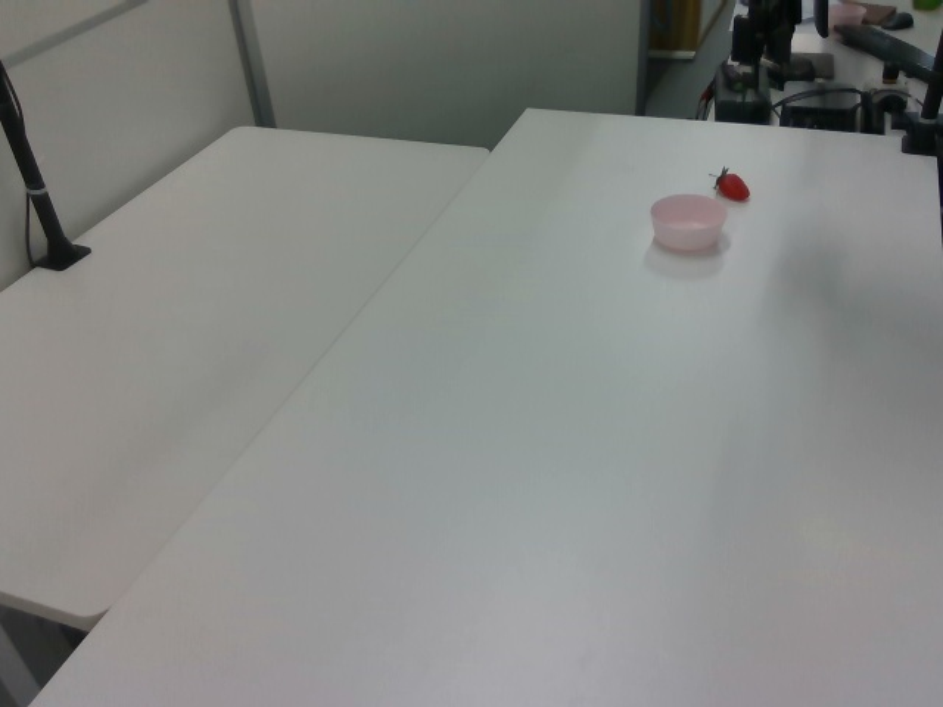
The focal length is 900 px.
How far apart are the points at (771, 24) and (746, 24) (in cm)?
4.6
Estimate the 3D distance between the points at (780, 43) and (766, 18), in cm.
9.7
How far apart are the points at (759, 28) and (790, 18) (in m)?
0.060
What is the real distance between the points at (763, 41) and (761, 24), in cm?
2.3
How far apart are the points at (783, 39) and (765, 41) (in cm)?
9.2
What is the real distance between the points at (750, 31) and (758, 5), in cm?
3.9
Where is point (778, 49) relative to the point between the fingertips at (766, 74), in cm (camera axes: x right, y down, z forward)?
2.2, -4.0, 1.5
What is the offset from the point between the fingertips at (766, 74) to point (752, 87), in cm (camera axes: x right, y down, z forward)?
-2.9, 2.7, -2.8
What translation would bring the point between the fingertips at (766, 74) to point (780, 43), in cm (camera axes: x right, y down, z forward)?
2.1, -4.6, 0.9
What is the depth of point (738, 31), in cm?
116.7
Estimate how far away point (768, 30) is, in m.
1.180
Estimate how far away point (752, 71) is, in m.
1.202
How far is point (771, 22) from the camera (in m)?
1.179
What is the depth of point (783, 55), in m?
1.268
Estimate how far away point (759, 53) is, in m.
1.190
